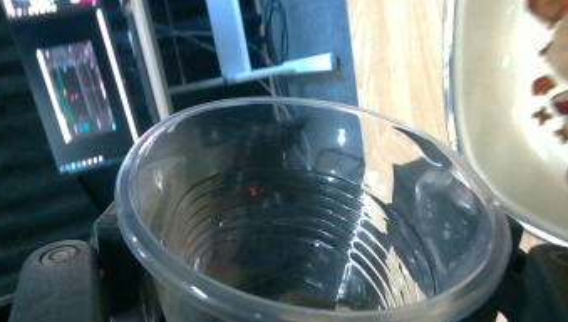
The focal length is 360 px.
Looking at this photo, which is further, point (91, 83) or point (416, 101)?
point (91, 83)

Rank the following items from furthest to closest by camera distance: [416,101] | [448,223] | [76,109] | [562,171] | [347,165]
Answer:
[76,109]
[416,101]
[562,171]
[347,165]
[448,223]

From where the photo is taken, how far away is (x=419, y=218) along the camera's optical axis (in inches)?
4.20

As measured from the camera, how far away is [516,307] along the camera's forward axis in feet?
0.234

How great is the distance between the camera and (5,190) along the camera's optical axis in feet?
5.228

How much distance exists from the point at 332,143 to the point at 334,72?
5.008ft

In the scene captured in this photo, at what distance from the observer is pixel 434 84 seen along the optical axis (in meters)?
0.340

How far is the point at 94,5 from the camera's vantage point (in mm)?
1499

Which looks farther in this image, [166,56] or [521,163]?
[166,56]

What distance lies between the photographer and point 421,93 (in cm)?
35.7

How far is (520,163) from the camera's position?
0.537ft

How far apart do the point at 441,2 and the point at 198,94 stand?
1.550 m

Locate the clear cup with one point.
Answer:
(312,242)

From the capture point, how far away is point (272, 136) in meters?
0.136

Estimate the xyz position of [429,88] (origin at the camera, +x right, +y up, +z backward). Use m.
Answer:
(0.133, 0.066, -0.346)

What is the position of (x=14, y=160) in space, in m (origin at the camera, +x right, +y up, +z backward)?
(-1.257, 0.005, -1.594)

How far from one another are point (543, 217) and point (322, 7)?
1567 mm

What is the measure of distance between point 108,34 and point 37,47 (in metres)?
0.287
